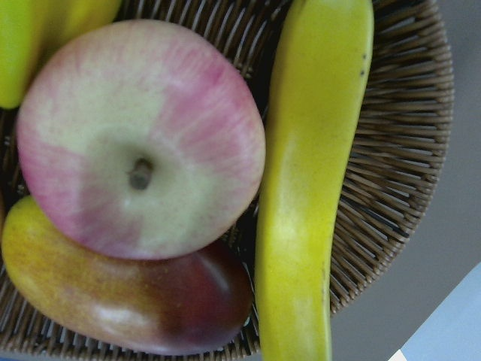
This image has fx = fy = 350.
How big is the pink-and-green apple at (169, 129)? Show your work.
Physical size ≈ 7.9 cm
Opposite edges: (29, 186), (252, 97)
Apparent size = √((252 − 29)² + (186 − 97)²) = 240 px
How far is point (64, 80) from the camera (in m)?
0.10
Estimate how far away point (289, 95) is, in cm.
13.4
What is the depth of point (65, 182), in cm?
10.8
